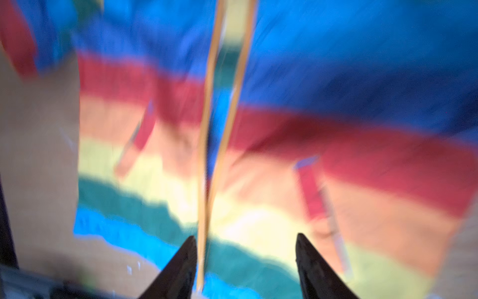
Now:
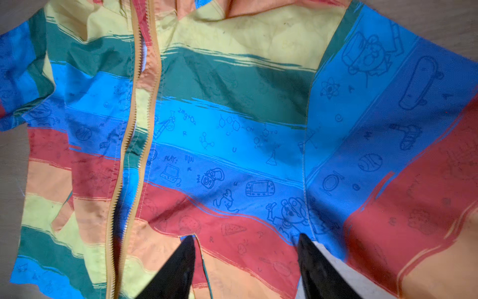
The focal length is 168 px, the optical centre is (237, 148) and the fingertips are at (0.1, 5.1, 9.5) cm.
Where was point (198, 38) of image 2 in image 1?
out of view
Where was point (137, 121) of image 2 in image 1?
[228, 26]
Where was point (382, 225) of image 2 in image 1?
out of view
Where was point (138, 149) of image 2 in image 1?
[231, 61]
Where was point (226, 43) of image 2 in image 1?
out of view
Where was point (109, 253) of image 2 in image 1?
[201, 190]
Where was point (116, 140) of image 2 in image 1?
[200, 53]
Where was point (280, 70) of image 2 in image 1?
out of view
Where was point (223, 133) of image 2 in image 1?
[362, 24]
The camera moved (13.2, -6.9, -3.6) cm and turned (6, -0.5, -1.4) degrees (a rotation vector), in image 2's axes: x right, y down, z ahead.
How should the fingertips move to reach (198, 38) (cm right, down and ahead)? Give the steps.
In image 1: out of view, so can't triangulate
Depth by eye ≈ 19.3 cm
Right of the camera ≈ -4.5 cm
Down from the camera ≈ -11.8 cm
Offset = (right, down, depth) − fingertips = (-4.5, -11.8, 19.3) − (0.1, 5.1, 9.5) = (-4.6, -16.9, 9.8) cm
Would closing now pinch that exact spot? no
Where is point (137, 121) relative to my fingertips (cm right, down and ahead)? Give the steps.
In image 1: (228, 26)
Lens distortion: small
Corrected for the turn = (228, 26) rotated by (-6, 0.5, 1.4) degrees = (233, 51)
Parallax in x = 233 − 137 = 96 px
Pixels from centre = 233 − 237 = -4 px
Depth = (focal length × move right − pixels from centre × move ahead) / parallax = (168 × 13.2 − (-4) × (-3.6)) / 96 = (2217.6 − 14.4) / 96 = 2203.2 / 96 = 22.9 cm
Right of the camera ≈ -13.6 cm
Down from the camera ≈ -3.5 cm
Offset = (right, down, depth) − fingertips = (-13.6, -3.5, 22.9) − (0.1, 5.1, 9.5) = (-13.7, -8.6, 13.4) cm
Would closing now pinch that exact spot? no
